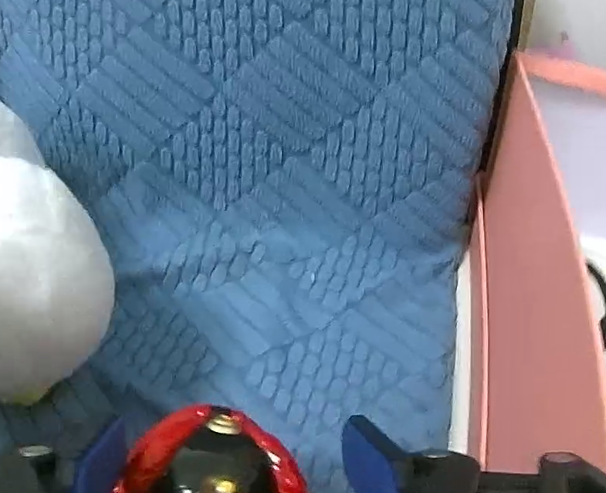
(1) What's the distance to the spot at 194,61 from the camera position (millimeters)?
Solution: Estimated at 310 mm.
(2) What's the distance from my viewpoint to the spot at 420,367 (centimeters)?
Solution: Estimated at 28.5 cm.
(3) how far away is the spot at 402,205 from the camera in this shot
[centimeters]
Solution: The camera is 32.4 cm from the spot at 402,205.
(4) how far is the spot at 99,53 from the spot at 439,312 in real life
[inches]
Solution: Around 9.6 in.
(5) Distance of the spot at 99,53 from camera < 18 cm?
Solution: no
